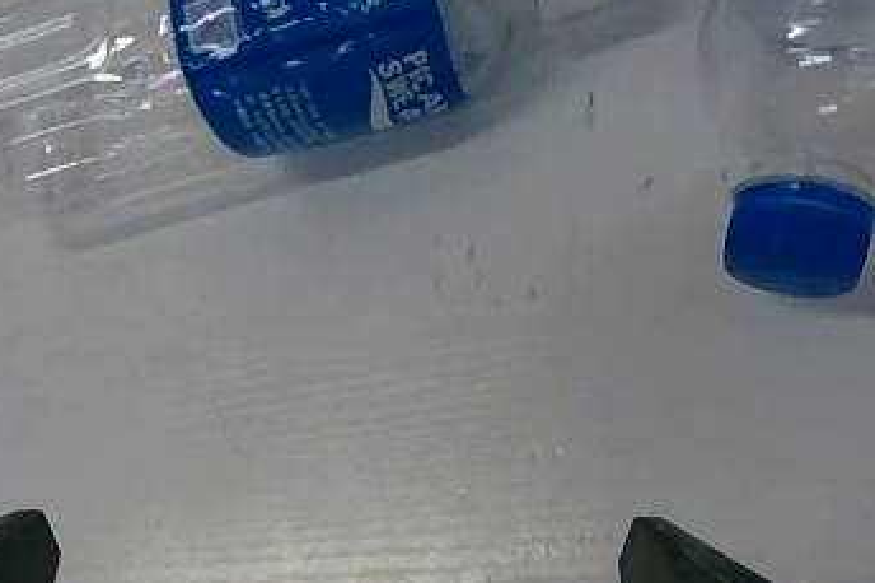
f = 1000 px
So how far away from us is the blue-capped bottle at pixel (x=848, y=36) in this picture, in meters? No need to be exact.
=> 0.21 meters.
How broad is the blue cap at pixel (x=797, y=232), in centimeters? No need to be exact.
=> 3 centimeters.
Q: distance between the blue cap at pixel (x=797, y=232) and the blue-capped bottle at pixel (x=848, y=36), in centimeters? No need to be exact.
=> 4 centimeters.
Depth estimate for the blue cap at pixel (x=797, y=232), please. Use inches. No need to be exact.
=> 9 inches.
